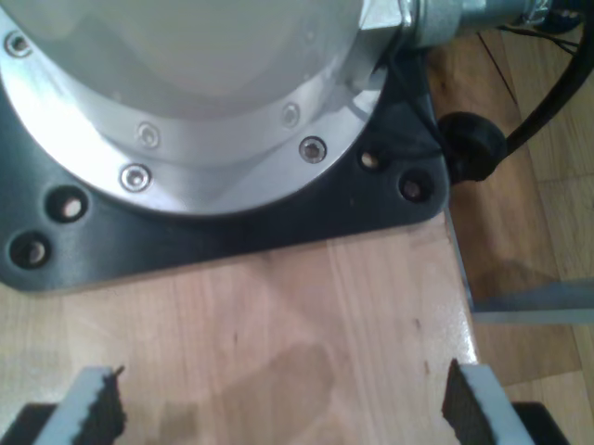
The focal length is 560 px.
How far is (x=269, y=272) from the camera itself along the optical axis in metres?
0.187

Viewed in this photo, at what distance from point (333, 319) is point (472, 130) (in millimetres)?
80

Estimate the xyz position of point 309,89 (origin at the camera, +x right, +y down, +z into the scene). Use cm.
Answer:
(0.2, -2.6, 10.6)

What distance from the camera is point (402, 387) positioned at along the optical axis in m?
0.187

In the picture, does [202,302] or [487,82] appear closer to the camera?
[202,302]

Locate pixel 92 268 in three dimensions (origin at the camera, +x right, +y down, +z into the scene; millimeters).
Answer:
(-63, 13, 176)

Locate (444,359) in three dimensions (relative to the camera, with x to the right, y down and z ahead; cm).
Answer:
(4.9, 4.4, 19.0)

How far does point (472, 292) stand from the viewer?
1.068 meters

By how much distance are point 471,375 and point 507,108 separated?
1.120 m

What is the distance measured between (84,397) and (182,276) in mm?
74

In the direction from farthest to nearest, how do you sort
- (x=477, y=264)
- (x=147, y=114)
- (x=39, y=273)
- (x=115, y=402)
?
(x=477, y=264), (x=39, y=273), (x=115, y=402), (x=147, y=114)

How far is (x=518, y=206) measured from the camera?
1.102 metres

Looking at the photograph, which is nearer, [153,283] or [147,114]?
[147,114]

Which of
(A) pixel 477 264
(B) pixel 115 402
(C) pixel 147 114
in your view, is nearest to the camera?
(C) pixel 147 114

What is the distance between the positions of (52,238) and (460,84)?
1075 millimetres

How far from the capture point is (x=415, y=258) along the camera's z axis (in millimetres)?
194

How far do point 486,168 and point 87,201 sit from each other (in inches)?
5.27

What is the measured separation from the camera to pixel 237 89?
3.69 inches

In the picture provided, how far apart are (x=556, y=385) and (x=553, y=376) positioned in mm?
16

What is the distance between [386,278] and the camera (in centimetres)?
19.2

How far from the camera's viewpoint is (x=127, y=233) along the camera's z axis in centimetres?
16.7

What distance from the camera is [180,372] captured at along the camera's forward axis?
179 millimetres
